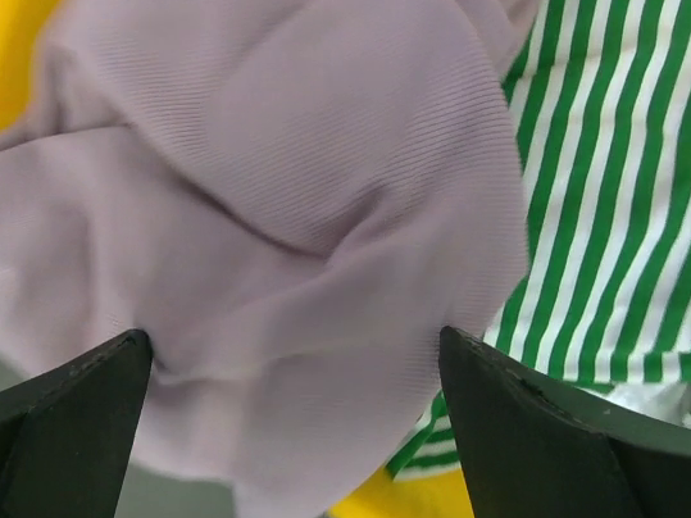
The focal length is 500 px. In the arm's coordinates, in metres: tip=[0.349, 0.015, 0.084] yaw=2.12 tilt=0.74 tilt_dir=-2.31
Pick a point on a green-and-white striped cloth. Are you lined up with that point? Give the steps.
Green-and-white striped cloth: at (599, 82)
Spot straight below the gripper: (291, 340)
Error right in the image ≈ 0.087 m
Error up in the image ≈ 0.076 m
Image right, in the arm's axes = (cos(yaw), sin(yaw)) = (cos(2.12), sin(2.12)) = (-0.522, 0.853)
Image up, in the arm's axes = (-sin(yaw), cos(yaw)) = (-0.853, -0.522)
Move = error right × image right + error up × image up = 0.087 × (-0.522, 0.853) + 0.076 × (-0.853, -0.522) = (-0.110, 0.035) m
Target = tip + move = (0.349, 0.015) + (-0.110, 0.035) = (0.239, 0.050) m
Length of the move = √((-0.110)² + 0.035²) = 0.115 m
Lined up (within 0.02 m)? 0.115 ≥ 0.02, so no
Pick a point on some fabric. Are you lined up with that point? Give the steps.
Fabric: at (258, 167)
Spot straight below the gripper: (291, 340)
Error right in the image ≈ -0.008 m
Error up in the image ≈ 0.050 m
Image right, in the arm's axes = (cos(yaw), sin(yaw)) = (cos(2.12), sin(2.12)) = (-0.522, 0.853)
Image up, in the arm's axes = (-sin(yaw), cos(yaw)) = (-0.853, -0.522)
Move = error right × image right + error up × image up = -0.008 × (-0.522, 0.853) + 0.050 × (-0.853, -0.522) = (-0.038, -0.033) m
Target = tip + move = (0.349, 0.015) + (-0.038, -0.033) = (0.311, -0.018) m
Length of the move = √((-0.038)² + (-0.033)²) = 0.050 m
Lined up (within 0.02 m)? 0.050 ≥ 0.02, so no
